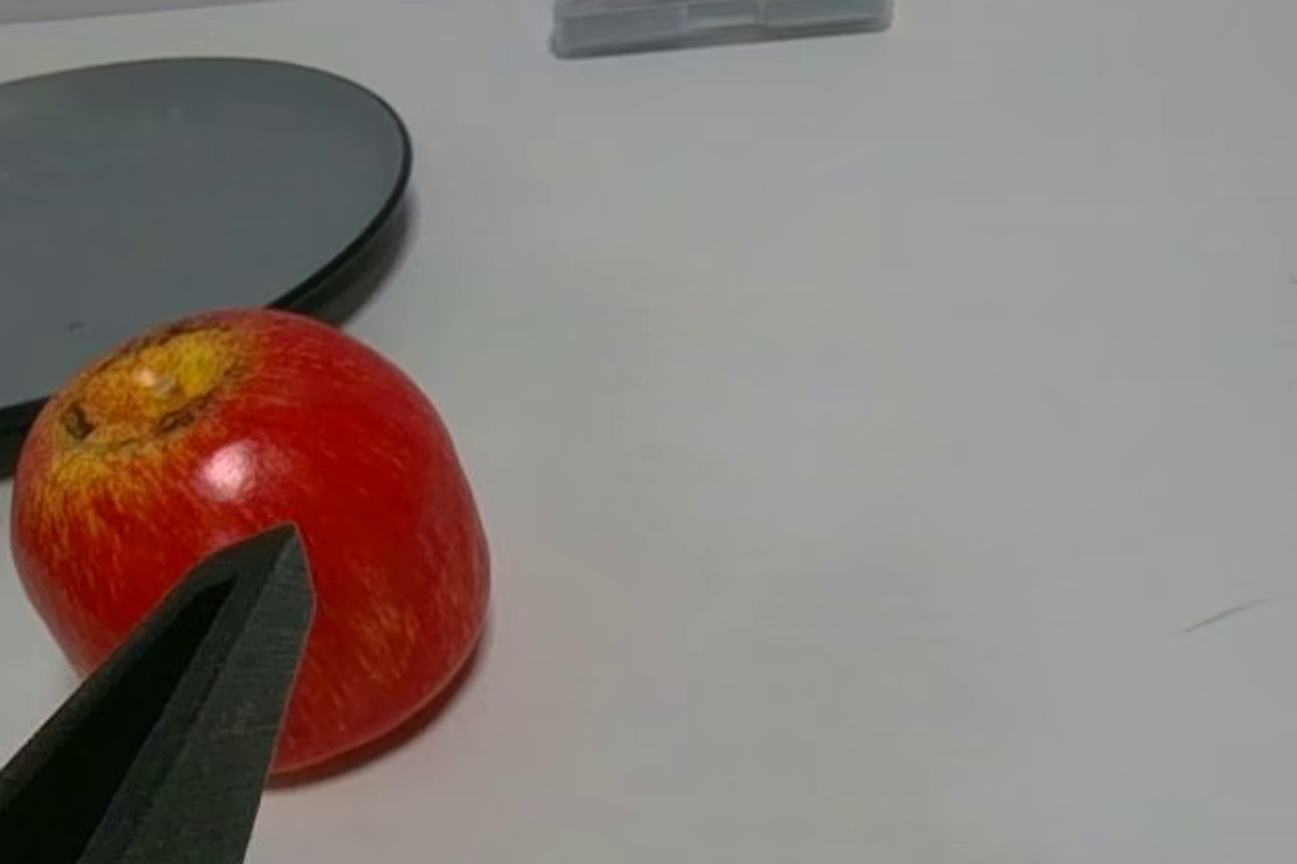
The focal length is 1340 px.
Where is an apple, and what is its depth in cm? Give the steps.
Position in the image: (245, 423)
Edges: (39, 412), (478, 641)
Apparent size = sqrt((478 - 39)^2 + (641 - 412)^2) = 495 px
Physical size ≈ 8.4 cm
Depth = focal length * physical size / apparent size = 1340 * 8.4 / 495 = 22.7 cm
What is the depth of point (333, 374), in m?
0.231
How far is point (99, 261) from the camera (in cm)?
39.3
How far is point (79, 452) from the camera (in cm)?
21.8
